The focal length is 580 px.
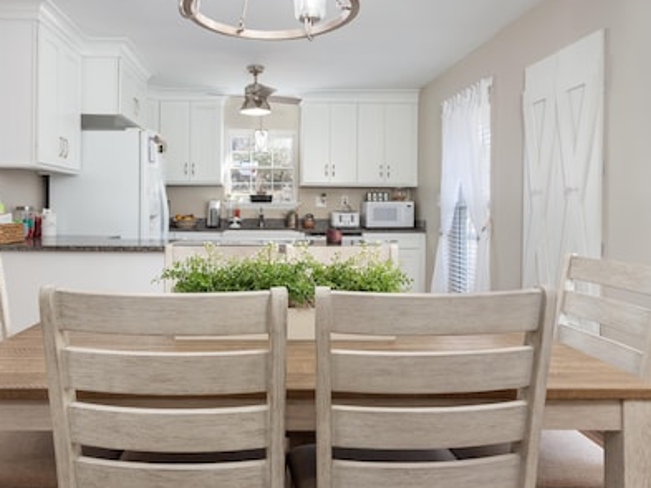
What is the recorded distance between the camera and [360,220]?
19.7 feet

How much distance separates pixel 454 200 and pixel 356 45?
1502mm

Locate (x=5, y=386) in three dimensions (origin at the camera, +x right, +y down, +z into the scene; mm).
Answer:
(-632, 281, 1138)

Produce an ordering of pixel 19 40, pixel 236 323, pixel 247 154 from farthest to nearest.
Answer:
pixel 247 154
pixel 19 40
pixel 236 323

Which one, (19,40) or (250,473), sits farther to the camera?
(19,40)

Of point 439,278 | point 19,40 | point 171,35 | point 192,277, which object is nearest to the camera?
point 192,277

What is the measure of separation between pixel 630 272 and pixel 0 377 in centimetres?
156

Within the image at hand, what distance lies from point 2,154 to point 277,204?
3.05m

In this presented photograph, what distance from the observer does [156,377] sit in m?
0.97

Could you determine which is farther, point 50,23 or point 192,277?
point 50,23

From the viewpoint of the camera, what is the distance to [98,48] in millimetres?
4215

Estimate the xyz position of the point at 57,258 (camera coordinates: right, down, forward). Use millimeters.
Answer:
(-1494, 82, 3203)

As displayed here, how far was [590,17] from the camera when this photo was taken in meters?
2.99

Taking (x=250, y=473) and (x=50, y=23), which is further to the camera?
(x=50, y=23)

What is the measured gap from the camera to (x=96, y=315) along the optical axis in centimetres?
94

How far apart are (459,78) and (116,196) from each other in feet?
9.44

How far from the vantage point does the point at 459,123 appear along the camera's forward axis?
4.70m

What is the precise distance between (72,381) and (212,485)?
1.01 ft

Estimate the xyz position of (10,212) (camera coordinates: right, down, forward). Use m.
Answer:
(-2.06, -0.21, 3.75)

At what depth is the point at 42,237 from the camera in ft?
12.8

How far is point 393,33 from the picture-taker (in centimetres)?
404

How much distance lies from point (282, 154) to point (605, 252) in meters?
3.96

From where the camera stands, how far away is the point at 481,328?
994mm
